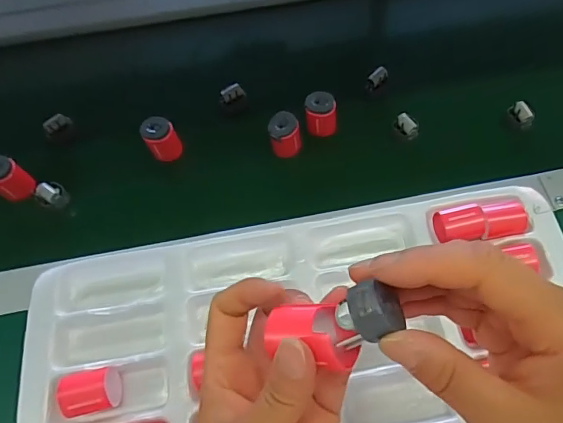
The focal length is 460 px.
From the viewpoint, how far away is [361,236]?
1.331ft

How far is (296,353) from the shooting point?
0.193 m

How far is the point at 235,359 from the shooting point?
244 millimetres

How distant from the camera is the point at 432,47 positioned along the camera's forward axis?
0.516 m

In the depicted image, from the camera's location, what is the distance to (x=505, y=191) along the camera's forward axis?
0.408 metres

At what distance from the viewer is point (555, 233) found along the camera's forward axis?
0.380m

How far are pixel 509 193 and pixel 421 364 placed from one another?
0.283m

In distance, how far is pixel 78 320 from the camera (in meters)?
0.407

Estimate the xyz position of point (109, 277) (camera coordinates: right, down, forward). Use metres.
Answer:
(-0.151, 0.058, 0.420)

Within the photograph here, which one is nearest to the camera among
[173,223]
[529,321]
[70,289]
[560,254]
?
[529,321]

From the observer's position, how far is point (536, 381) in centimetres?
17.1

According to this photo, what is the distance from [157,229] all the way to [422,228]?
1.121 ft

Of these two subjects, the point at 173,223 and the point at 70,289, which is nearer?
the point at 70,289

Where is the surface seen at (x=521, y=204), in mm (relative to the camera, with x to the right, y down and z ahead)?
(217, -6, 395)

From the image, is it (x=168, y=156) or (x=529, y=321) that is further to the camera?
(x=168, y=156)

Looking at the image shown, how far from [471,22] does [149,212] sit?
1.448 feet

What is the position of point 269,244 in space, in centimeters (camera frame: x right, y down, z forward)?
(-1.1, 3.0, 42.0)

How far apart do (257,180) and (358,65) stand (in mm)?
192

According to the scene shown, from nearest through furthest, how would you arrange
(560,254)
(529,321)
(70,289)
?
1. (529,321)
2. (560,254)
3. (70,289)

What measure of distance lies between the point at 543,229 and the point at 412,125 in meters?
0.159

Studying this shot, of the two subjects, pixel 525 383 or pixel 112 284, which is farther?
pixel 112 284

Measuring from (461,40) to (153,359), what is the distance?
45.5 centimetres

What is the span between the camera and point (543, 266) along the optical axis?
0.372 metres
